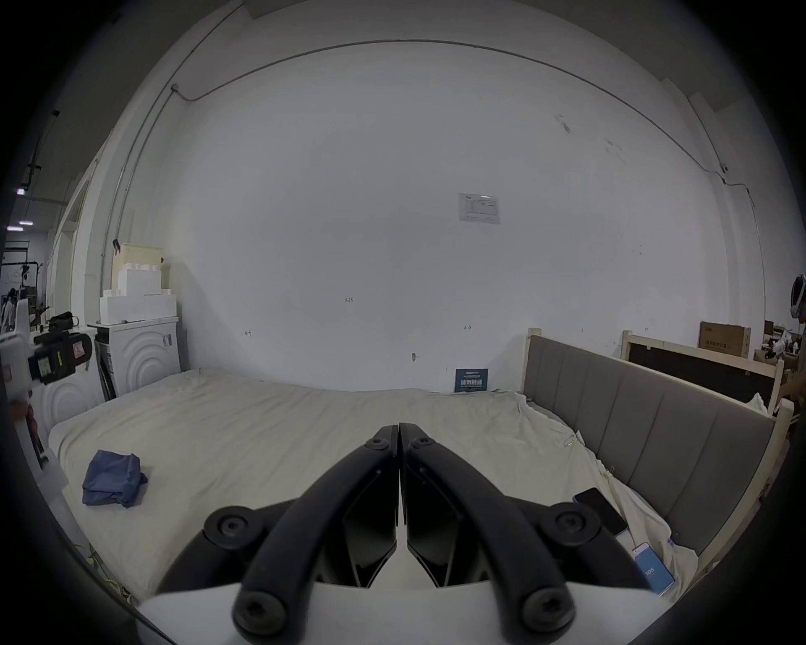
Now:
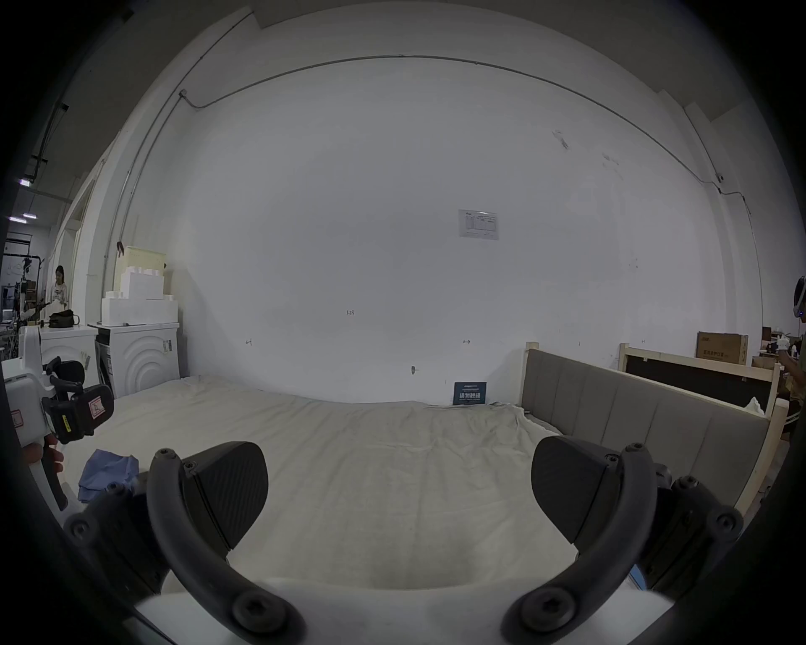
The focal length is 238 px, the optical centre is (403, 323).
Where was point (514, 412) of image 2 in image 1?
[516, 400]
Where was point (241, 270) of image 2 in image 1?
[238, 260]
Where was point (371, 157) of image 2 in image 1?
[367, 142]
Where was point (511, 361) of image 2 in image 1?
[512, 347]
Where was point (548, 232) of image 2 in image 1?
[550, 217]
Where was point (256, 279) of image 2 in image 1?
[253, 270]
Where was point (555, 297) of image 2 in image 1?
[557, 282]
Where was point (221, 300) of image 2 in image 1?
[220, 291]
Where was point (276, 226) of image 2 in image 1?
[273, 215]
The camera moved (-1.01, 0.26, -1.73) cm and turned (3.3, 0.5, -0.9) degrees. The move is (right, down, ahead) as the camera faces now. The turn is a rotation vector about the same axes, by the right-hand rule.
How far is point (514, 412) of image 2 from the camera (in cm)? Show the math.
In image 1: (516, 400)
Lens distortion: too large to triangulate
Estimated depth: about 97.0 cm
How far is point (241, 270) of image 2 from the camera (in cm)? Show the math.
In image 1: (238, 260)
Lens distortion: too large to triangulate
Estimated depth: about 122.9 cm
